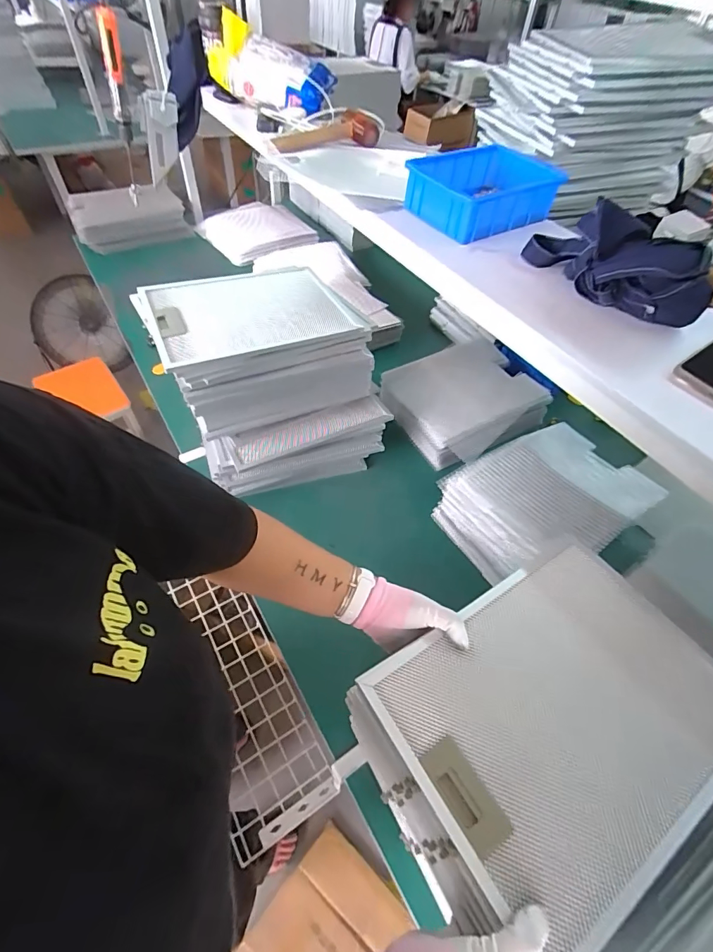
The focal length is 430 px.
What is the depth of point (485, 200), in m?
0.739
